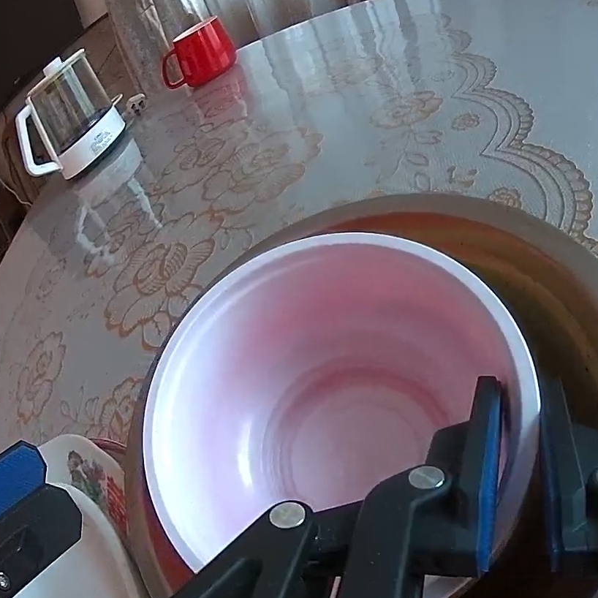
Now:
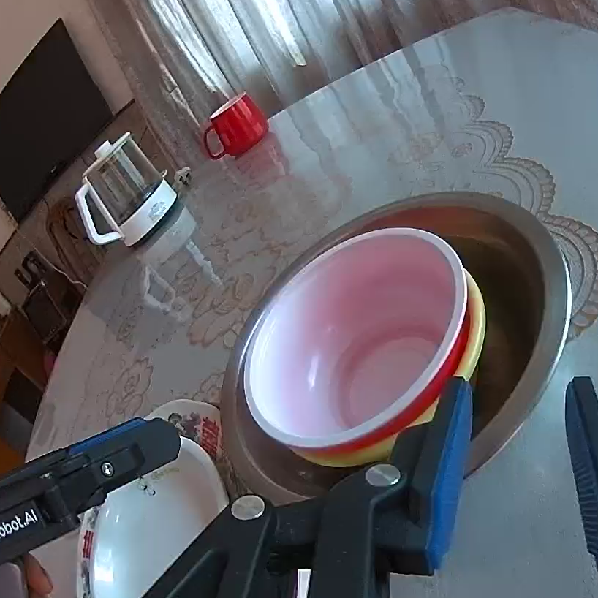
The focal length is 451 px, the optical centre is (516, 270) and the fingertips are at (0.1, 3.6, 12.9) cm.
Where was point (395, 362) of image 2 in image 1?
[351, 419]
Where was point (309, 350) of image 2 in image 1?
[243, 386]
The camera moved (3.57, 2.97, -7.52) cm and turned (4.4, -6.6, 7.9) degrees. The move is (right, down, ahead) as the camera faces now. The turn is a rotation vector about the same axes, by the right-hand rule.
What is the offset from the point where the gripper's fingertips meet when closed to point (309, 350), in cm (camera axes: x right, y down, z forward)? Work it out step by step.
Match in image 1: (243, 386)
Lens distortion: too large to triangulate
Depth: about 21.3 cm
Right of the camera: about -10.7 cm
Down from the camera: about 4.1 cm
From the fingertips = (right, down, depth) - fingertips = (-10.7, 4.1, 21.3) - (0.1, 3.6, 12.9) = (-10.8, 0.5, 8.4) cm
Between the fingers? no
